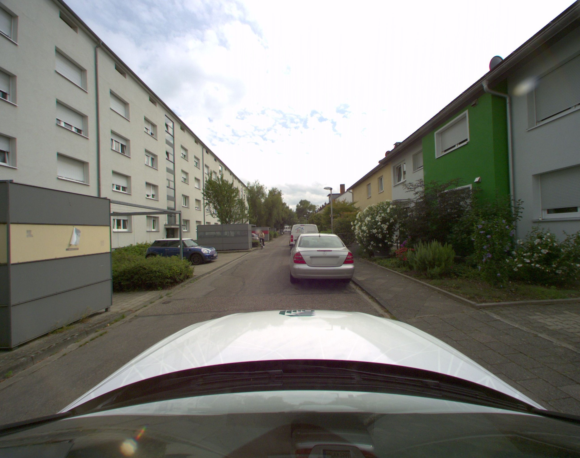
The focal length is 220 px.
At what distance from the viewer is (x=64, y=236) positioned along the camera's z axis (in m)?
3.60

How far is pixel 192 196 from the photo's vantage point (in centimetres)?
2702

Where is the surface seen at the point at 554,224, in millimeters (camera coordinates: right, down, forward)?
(6953, -81, 5789)

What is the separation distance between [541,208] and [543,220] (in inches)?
18.5

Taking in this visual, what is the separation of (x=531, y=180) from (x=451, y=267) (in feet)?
11.3

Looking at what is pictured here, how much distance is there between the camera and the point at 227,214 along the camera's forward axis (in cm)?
2421

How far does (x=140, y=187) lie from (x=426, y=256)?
20.2 meters

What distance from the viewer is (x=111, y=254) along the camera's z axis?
4.52 metres

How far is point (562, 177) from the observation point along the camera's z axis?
226 inches

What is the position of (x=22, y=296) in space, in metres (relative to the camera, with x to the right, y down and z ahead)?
(-3.76, 0.94, 3.01)

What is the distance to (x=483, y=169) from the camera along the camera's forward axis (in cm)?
725

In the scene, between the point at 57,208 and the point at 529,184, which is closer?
the point at 57,208

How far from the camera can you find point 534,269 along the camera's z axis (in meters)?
4.96

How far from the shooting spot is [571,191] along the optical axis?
556 centimetres

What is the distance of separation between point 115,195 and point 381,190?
63.7 feet

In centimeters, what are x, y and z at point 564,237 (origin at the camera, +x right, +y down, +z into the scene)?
(572, 20, 459)

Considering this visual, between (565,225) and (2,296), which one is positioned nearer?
(2,296)

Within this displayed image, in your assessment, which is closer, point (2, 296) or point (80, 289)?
point (2, 296)

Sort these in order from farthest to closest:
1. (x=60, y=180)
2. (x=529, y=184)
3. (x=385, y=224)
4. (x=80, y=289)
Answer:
(x=60, y=180) > (x=385, y=224) > (x=529, y=184) > (x=80, y=289)

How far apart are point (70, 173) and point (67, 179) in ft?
1.12

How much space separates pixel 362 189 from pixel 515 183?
47.4 feet

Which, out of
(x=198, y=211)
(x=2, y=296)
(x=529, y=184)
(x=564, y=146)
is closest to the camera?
(x=2, y=296)

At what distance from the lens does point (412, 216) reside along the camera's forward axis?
25.6 ft
